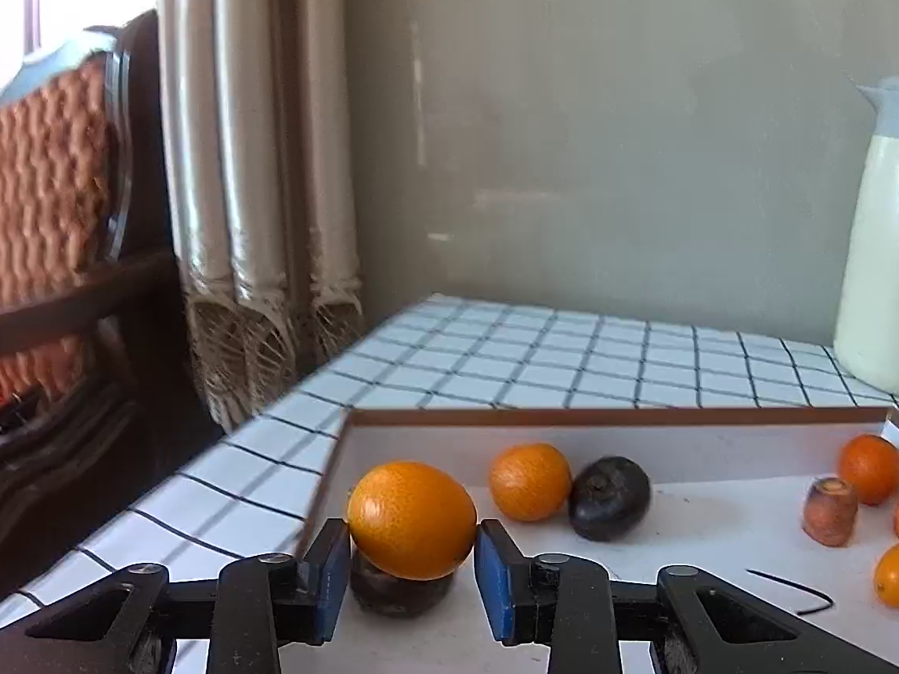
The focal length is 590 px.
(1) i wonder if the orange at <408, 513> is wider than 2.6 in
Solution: no
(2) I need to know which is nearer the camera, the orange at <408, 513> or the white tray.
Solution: orange
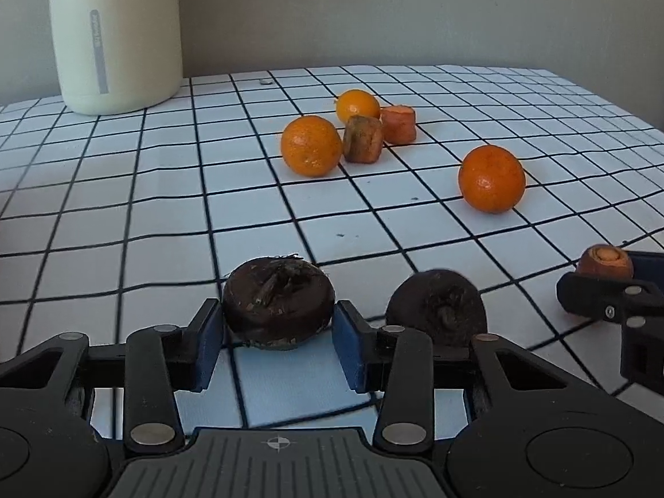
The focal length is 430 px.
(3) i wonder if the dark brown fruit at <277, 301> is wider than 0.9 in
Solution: yes
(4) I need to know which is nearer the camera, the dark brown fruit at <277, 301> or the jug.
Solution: dark brown fruit
